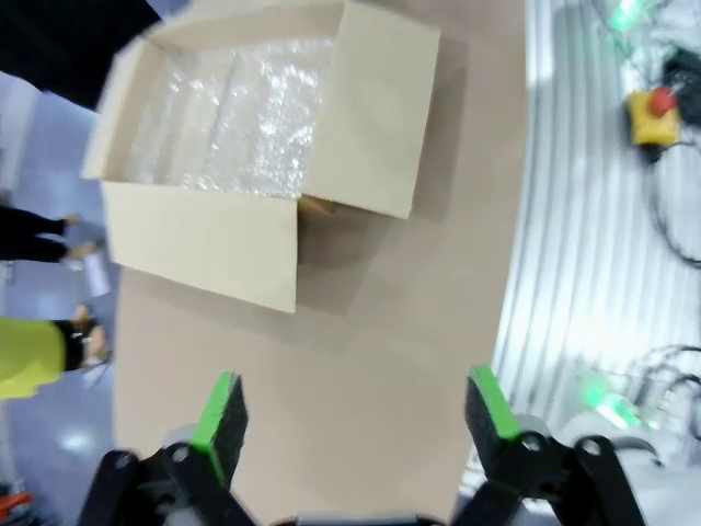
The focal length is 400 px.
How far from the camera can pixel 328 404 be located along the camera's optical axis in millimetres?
487

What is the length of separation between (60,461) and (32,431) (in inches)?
16.89

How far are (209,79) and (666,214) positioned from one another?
2.444 feet

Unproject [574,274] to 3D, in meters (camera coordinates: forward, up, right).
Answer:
(0.528, -0.008, 0.335)

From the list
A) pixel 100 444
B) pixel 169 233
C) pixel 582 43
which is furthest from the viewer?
pixel 100 444

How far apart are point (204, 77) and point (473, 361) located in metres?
0.559

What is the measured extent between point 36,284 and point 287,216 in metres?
2.618

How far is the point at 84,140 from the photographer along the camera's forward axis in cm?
197.9

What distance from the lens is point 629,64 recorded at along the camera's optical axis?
49.5 centimetres

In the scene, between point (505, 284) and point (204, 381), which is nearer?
point (505, 284)

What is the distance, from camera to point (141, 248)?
1.677 ft

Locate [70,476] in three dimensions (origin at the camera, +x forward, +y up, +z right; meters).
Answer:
(1.919, -1.386, -1.870)

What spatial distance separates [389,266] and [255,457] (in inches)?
13.07

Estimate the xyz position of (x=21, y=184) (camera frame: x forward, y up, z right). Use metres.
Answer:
(2.237, 0.644, -2.512)

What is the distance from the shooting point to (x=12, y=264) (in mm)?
2212

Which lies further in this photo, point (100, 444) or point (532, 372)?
point (100, 444)

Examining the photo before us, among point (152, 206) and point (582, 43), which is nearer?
point (152, 206)

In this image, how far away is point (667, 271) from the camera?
1.565 feet

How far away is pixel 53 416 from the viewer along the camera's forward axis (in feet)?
6.477

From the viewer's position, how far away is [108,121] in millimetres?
532

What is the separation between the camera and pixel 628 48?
0.494m

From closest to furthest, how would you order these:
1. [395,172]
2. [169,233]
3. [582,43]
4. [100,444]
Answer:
1. [395,172]
2. [169,233]
3. [582,43]
4. [100,444]

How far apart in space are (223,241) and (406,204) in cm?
21.6
